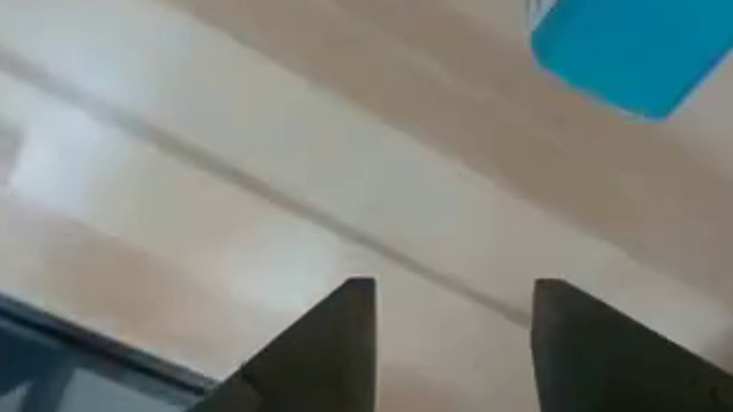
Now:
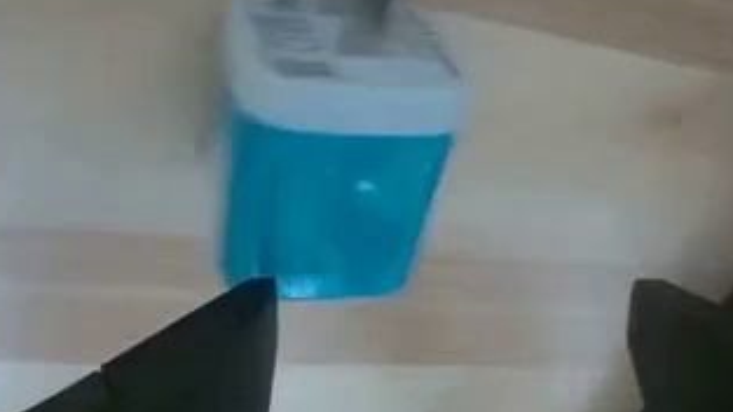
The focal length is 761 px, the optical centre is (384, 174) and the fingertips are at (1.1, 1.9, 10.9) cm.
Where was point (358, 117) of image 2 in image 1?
out of view
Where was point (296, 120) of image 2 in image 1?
out of view
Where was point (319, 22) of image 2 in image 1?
out of view
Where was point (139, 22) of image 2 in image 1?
out of view
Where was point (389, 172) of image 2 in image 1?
[714, 7]
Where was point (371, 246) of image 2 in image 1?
[659, 70]
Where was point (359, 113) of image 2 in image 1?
out of view
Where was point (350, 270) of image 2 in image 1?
[629, 82]
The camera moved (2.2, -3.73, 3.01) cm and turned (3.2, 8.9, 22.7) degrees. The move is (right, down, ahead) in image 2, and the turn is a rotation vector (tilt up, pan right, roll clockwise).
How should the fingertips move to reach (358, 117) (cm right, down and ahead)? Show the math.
In image 1: out of view, so can't triangulate
Depth ≈ 10.2 cm
Right of the camera = (x - centre x) × depth / focal length = (358 - 384) × 10.2 / 761 = -0.3 cm
Down from the camera = (y - centre y) × depth / focal length = (117 - 174) × 10.2 / 761 = -0.8 cm
From the fingertips = (right, down, depth) - fingertips = (-0.3, -0.8, 10.2) - (1.1, 1.9, 10.9) = (-1.4, -2.7, -0.7) cm
Would closing now pinch that exact spot? no
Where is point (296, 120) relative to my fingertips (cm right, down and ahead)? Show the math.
In image 1: out of view, so can't triangulate
Depth ≈ 10.0 cm
Right of the camera = (x - centre x) × depth / focal length = (296 - 384) × 10.0 / 761 = -1.2 cm
Down from the camera = (y - centre y) × depth / focal length = (120 - 174) × 10.0 / 761 = -0.7 cm
From the fingertips = (right, down, depth) - fingertips = (-1.2, -0.7, 10.0) - (1.1, 1.9, 10.9) = (-2.3, -2.6, -0.9) cm
Would closing now pinch that exact spot? no
